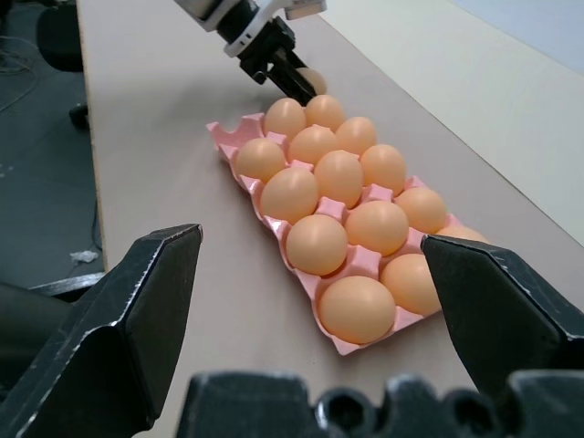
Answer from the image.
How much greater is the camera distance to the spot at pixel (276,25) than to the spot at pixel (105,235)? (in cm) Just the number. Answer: 8.7
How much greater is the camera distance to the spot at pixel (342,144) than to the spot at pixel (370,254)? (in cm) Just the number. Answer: 7.8
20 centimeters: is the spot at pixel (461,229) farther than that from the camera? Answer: yes
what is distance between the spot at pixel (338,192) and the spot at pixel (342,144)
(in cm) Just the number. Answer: 6.5
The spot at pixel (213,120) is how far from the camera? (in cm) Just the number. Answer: 38.0
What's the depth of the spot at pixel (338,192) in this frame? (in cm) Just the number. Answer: 26.8
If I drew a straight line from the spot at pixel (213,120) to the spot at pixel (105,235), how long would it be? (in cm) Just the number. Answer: 17.3
